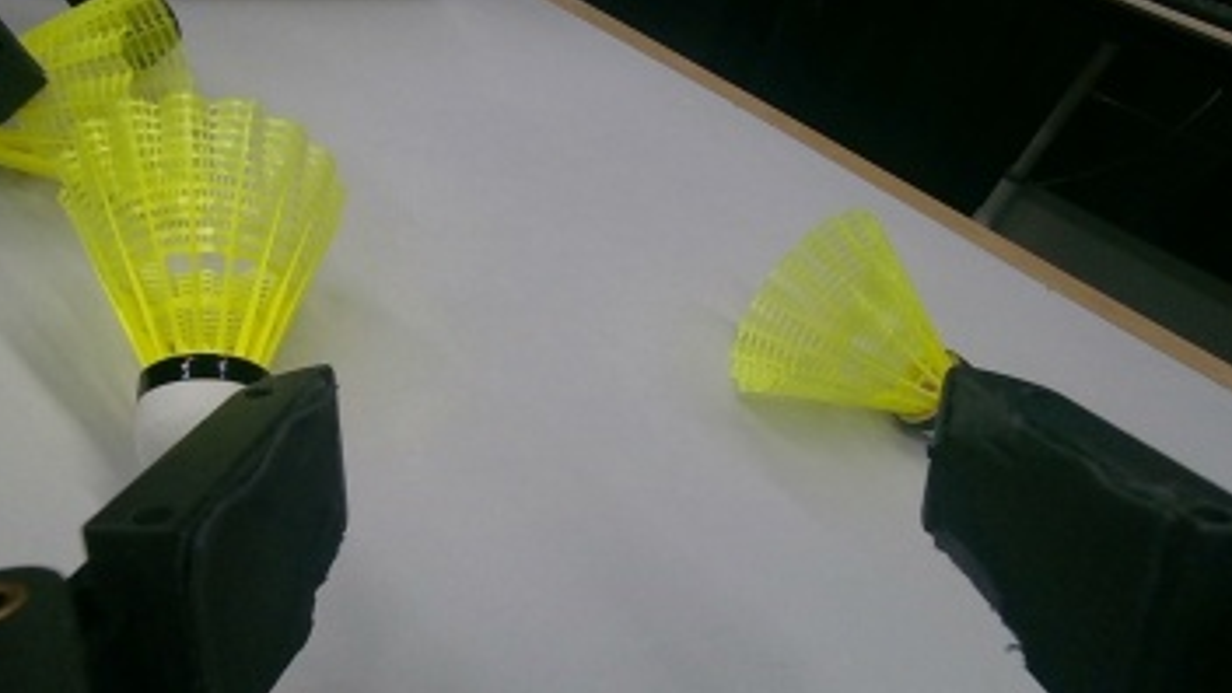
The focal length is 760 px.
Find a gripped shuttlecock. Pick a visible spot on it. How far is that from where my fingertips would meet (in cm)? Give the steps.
Where the fingertips would meet: at (632, 401), depth ≈ 11.2 cm
Gripped shuttlecock: at (201, 194), depth ≈ 16.8 cm
Ahead = object depth − fingertip depth = 16.8 − 11.2 = 5.6 cm
Right of the fingertips ≈ -9.1 cm
Down from the fingertips ≈ -4.3 cm
Straight-line distance = √(ahead² + right² + down²) = √(5.6² + (-9.1)² + (-4.3)²) = 11.5 cm
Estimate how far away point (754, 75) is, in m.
1.483
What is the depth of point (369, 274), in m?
0.235
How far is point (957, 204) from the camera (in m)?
1.578
